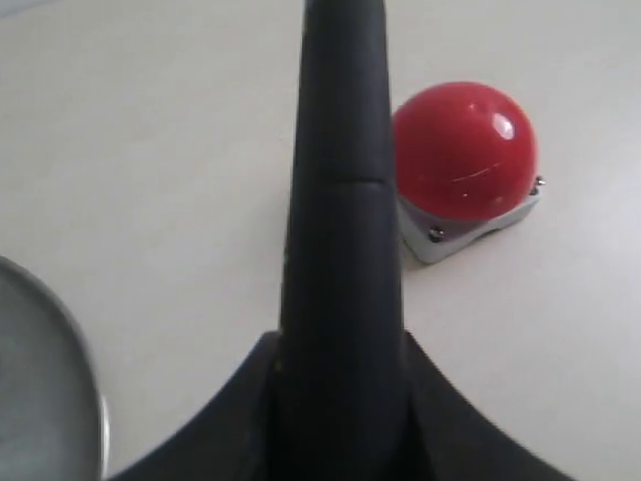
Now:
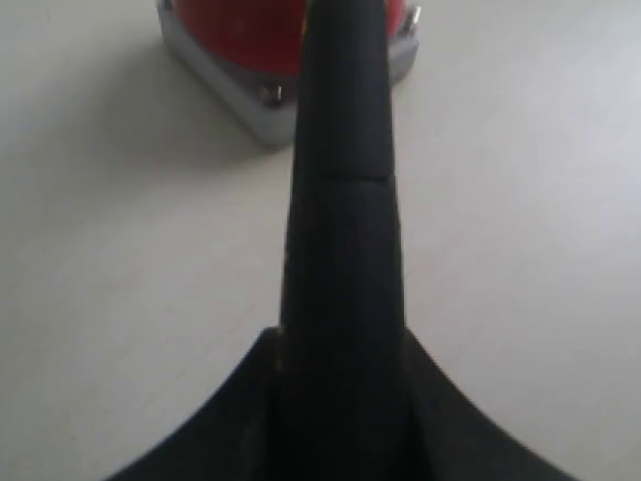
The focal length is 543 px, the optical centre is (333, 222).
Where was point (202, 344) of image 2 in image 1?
hidden
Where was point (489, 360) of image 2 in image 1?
[564, 441]
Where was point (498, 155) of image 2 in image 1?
[583, 293]
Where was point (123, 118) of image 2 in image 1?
hidden
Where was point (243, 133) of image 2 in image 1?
[403, 252]
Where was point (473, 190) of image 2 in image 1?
[562, 316]
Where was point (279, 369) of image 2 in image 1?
on the gripper
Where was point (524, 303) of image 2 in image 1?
[592, 405]
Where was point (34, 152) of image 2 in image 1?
[272, 250]
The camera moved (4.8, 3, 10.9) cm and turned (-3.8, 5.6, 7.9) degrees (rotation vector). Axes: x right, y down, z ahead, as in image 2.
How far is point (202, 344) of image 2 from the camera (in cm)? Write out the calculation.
Match in image 1: hidden, so can't triangulate
Depth by eye ≈ 18.2 cm
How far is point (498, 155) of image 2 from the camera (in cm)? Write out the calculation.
Match in image 1: (583, 293)
Lens distortion: small
Without the rotation = (583, 293) rotated by (3.8, -5.6, -7.9) degrees = (525, 225)
Shift in y = 225 − 155 = 70 px
Pixels from centre = 225 − 222 = 3 px
Depth = (focal length × move down − pixels from centre × move ahead) / shift = (543 × 3 − 3 × 10.9) / 70 = (1629 − 32.7) / 70 = 1596.3 / 70 = 22.8 cm
